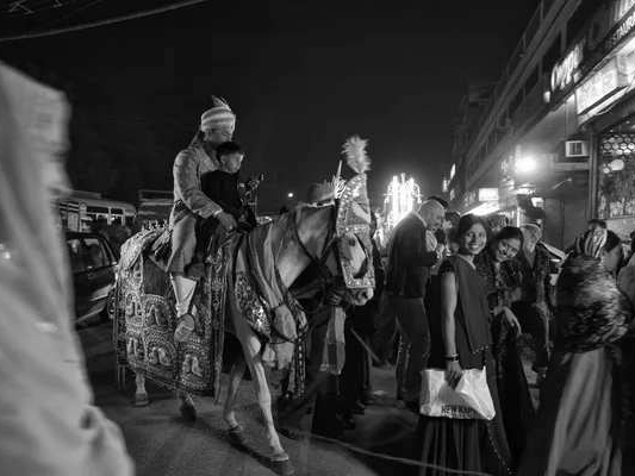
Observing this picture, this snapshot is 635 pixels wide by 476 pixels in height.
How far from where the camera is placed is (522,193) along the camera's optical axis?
19.7m

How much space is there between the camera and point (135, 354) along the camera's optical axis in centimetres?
506

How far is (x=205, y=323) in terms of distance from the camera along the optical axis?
4.12m

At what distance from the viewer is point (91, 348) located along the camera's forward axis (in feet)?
25.8

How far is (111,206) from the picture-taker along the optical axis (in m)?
19.7

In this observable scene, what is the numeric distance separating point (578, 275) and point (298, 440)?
9.59 feet

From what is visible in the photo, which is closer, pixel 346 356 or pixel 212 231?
pixel 212 231

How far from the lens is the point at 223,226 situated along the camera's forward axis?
412 centimetres

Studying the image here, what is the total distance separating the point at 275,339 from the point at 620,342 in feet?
8.19

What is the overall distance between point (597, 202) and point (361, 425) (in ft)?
25.8

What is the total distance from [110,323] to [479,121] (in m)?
44.0

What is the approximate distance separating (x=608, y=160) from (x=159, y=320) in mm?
9830

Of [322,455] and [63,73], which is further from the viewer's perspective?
[63,73]

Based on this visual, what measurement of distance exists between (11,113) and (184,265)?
3416mm

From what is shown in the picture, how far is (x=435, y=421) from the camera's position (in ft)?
10.5

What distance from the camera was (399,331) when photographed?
5.64m

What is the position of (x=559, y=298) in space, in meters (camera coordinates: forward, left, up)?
(3.26, -1.70, -0.42)

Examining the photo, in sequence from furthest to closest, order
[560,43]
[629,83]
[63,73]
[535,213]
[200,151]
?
[63,73] > [560,43] > [535,213] > [629,83] > [200,151]

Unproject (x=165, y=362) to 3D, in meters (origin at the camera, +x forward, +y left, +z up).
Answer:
(4.58, 1.56, -1.27)

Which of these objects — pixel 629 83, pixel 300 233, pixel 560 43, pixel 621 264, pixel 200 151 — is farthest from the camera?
pixel 560 43

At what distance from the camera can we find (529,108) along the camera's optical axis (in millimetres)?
22150

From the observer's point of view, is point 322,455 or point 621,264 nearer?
point 322,455

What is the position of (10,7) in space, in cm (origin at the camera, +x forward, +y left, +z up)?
(930, 645, 484)
